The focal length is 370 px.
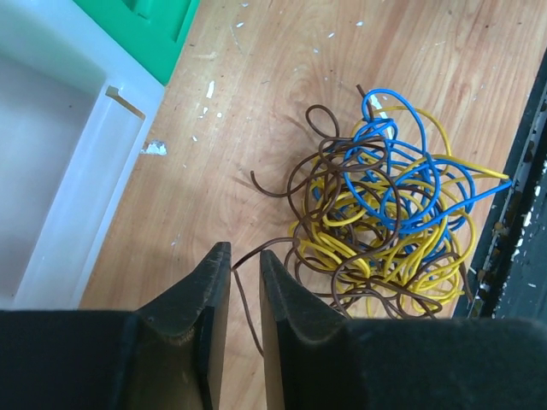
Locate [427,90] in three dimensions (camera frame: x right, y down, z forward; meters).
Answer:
(0.098, -0.073, 0.243)

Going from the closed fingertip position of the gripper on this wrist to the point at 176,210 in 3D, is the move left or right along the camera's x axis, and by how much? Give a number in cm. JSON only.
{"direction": "left", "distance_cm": 3.8}

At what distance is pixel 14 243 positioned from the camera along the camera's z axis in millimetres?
156

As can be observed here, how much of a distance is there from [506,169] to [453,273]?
15.2cm

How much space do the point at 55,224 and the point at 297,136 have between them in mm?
132

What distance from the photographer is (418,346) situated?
0.112ft

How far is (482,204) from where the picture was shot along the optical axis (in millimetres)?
268

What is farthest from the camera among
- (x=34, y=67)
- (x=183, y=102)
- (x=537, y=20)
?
(x=537, y=20)

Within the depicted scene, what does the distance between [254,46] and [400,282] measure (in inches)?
5.54

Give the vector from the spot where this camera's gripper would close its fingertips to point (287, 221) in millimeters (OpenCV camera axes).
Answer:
(20, -11, 62)

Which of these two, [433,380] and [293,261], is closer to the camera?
[433,380]

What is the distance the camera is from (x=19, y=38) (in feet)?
0.38

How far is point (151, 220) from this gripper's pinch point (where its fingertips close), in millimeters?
60

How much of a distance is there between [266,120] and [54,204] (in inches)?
4.57

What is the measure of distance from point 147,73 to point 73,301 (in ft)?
0.31

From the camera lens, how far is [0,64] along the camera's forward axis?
0.15 m

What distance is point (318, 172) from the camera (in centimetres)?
18.4

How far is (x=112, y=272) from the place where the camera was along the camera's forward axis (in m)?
0.17

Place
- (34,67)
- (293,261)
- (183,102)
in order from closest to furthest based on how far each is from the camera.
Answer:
(34,67) < (183,102) < (293,261)

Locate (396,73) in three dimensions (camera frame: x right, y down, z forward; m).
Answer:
(0.075, -0.081, 0.233)

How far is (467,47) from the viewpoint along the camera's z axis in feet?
0.83

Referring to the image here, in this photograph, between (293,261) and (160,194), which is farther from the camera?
(293,261)

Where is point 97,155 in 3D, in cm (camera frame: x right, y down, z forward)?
(-6.5, -1.8, 13.1)

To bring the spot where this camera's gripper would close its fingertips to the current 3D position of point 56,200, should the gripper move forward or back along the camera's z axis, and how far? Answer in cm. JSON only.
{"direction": "back", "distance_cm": 2.4}

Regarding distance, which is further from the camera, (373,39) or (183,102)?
(373,39)

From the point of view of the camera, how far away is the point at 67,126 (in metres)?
0.16

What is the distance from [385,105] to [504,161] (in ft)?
0.36
